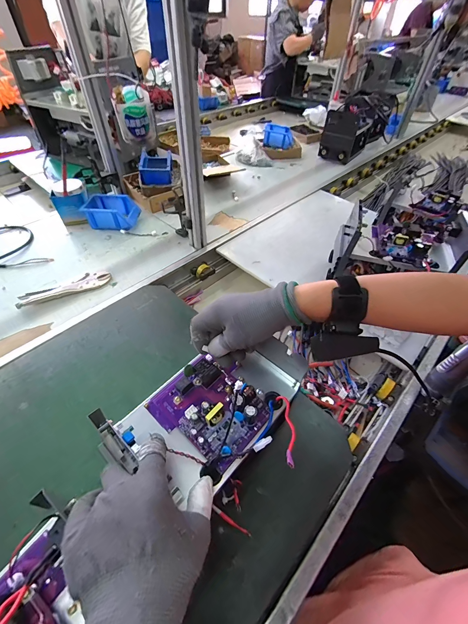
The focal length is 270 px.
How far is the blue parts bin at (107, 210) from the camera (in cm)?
90.3
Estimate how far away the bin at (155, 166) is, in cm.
98.1
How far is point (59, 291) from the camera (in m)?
0.69
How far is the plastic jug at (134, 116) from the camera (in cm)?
50.2
